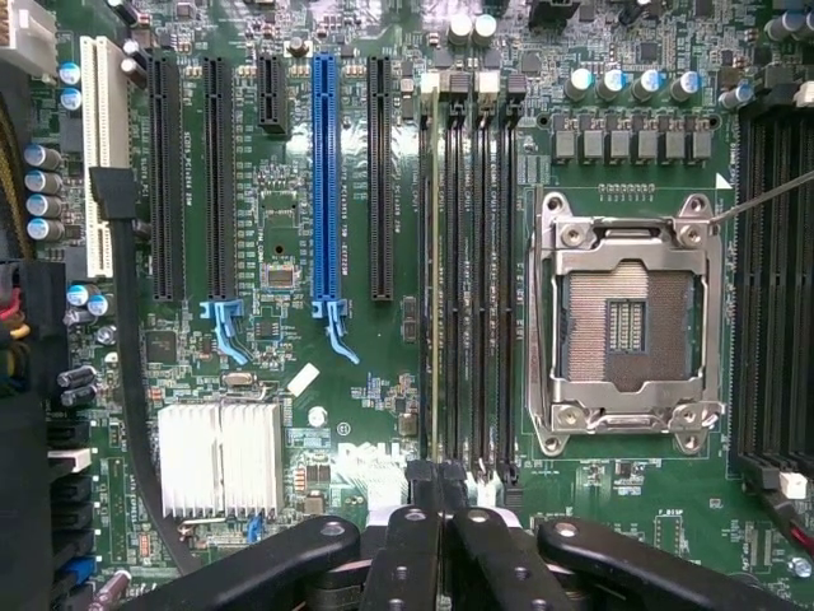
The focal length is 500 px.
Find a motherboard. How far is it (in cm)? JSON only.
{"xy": [430, 236], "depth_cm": 19.4}
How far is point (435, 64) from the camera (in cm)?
19.1
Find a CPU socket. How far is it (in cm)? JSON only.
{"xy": [626, 312], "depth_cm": 19.5}
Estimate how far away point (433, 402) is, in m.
0.197
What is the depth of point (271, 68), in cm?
18.3
